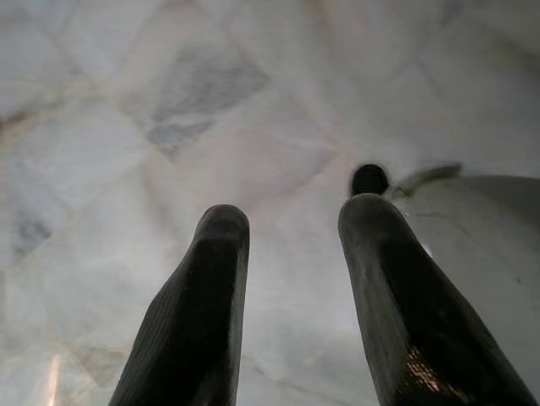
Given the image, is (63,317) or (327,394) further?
(63,317)

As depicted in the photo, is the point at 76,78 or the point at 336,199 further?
the point at 76,78

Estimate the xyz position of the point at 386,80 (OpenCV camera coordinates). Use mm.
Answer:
(195, -204, 572)

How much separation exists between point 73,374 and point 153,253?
0.323 metres

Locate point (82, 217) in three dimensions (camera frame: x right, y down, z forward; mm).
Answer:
(-374, 30, 690)

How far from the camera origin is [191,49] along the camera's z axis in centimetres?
62.4

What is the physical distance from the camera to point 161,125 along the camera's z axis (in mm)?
644

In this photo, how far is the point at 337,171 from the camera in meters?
0.594

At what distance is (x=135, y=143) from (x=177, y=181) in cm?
11.1

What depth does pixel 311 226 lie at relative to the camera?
0.608 m

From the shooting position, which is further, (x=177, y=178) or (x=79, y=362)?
(x=79, y=362)

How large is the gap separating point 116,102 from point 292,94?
33.7 centimetres

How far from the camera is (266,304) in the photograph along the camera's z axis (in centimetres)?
63.2

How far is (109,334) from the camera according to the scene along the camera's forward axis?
2.285 feet

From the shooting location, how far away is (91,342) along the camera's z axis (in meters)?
0.706

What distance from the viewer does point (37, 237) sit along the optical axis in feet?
2.339

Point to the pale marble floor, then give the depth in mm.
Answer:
[126, 101], 655 mm

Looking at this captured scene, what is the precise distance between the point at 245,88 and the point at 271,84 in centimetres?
4.7
